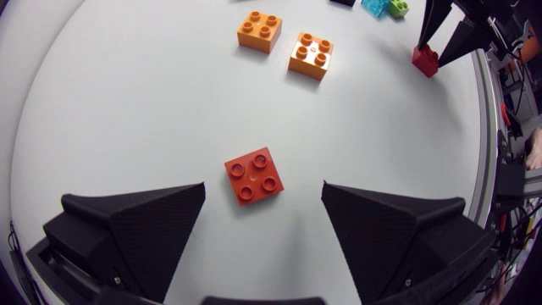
What's the camera depth reading for the orange brick @ (258, 30)?
Its depth is about 5.8in.
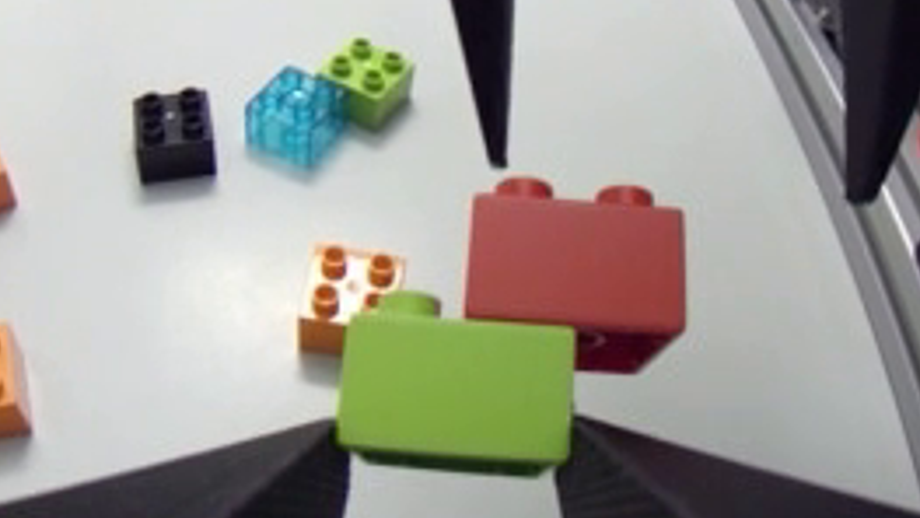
What's the camera depth reading for the lime-green brick @ (369, 71)?
Its depth is about 12.9in.
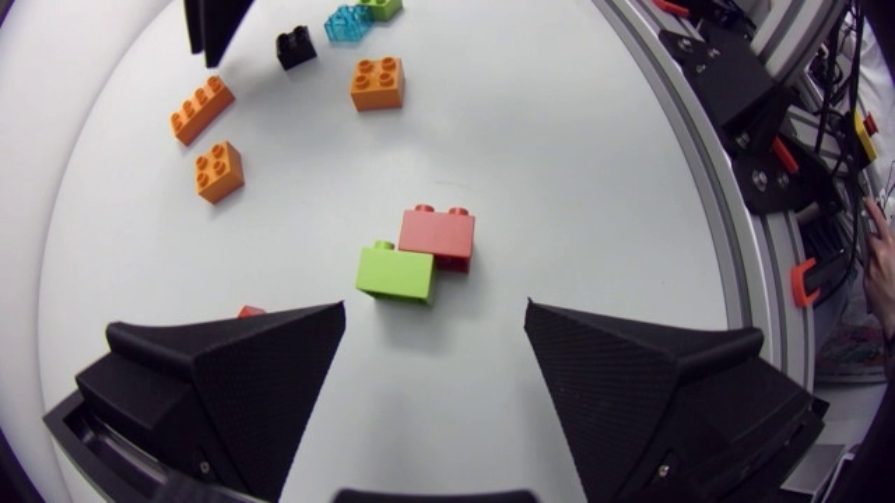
What's the camera depth reading for the green brick @ (393, 271)?
Its depth is about 5.1in.
